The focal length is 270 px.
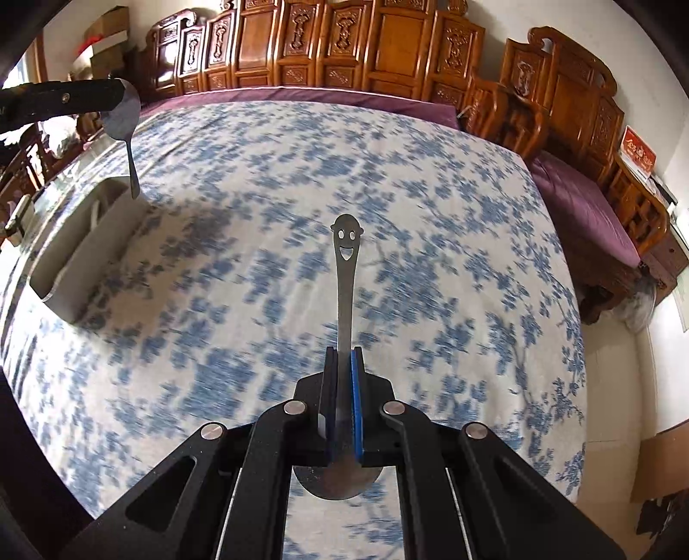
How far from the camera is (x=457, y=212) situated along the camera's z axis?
0.30m

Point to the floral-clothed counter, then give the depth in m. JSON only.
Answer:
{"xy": [259, 216], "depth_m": 0.280}

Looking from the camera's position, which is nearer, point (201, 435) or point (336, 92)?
point (201, 435)

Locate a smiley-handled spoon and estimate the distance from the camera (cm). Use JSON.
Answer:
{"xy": [345, 276], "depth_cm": 14.6}

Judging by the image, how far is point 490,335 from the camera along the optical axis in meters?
0.21

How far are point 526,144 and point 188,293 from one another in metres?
0.80

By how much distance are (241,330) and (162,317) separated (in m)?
0.09

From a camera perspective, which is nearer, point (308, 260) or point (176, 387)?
point (176, 387)

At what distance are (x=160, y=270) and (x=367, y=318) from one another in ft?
0.73

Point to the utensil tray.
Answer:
(82, 259)

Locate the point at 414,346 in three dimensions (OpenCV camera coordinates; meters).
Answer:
(0.058, 0.045, 0.207)

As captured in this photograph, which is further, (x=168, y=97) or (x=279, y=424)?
(x=168, y=97)

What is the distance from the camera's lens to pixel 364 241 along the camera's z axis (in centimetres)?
26.6

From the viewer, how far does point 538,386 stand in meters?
0.19

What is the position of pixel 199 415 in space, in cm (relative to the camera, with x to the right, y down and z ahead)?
(-11.0, 9.6, 16.6)

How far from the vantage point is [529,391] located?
0.18m

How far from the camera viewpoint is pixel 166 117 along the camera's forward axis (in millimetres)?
512

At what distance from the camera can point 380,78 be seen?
2.835 feet

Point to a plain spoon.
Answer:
[125,116]

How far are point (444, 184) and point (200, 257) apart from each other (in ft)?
1.07

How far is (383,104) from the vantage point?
80.0 cm
